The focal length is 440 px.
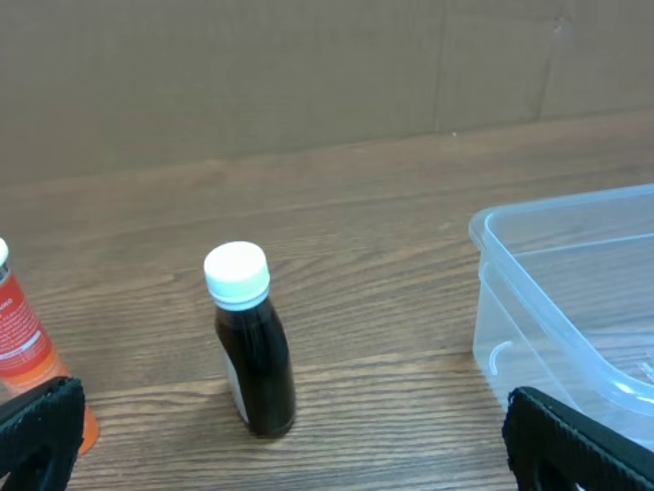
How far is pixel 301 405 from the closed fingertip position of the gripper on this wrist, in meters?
0.184

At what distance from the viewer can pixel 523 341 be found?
22.0cm

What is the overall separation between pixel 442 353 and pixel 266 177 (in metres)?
0.318

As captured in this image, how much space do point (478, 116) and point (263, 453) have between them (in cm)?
52.7

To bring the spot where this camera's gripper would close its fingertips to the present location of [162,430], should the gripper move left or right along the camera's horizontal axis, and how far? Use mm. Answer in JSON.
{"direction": "left", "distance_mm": 90}

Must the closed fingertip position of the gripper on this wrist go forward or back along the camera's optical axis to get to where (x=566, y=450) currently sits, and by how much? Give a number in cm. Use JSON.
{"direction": "back", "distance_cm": 1.7}

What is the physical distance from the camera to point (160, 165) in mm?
585

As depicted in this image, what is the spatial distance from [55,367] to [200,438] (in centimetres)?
9.0

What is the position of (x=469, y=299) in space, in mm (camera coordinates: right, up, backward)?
(106, -40, -341)

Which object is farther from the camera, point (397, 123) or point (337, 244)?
point (397, 123)

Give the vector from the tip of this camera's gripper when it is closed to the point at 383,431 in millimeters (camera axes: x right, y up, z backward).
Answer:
(40, -71, -157)

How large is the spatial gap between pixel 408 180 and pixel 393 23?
19.3cm

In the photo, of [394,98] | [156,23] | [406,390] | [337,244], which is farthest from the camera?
[394,98]

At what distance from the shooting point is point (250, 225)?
0.444 m

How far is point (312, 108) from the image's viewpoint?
1.879ft

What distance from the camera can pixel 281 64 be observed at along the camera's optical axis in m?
0.537

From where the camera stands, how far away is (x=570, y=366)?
18.0cm

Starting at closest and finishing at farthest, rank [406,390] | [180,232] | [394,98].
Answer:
[406,390] → [180,232] → [394,98]

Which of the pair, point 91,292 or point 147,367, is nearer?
point 147,367

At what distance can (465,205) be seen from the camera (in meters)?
0.454

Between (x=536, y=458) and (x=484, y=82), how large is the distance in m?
0.583

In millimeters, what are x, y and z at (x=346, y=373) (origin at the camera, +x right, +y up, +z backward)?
(12, -82, -287)

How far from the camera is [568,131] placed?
592 millimetres

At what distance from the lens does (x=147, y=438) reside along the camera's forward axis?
0.827 ft

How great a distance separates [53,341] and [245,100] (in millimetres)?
363

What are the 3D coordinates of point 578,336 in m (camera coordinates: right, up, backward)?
(0.097, -0.035, -0.179)
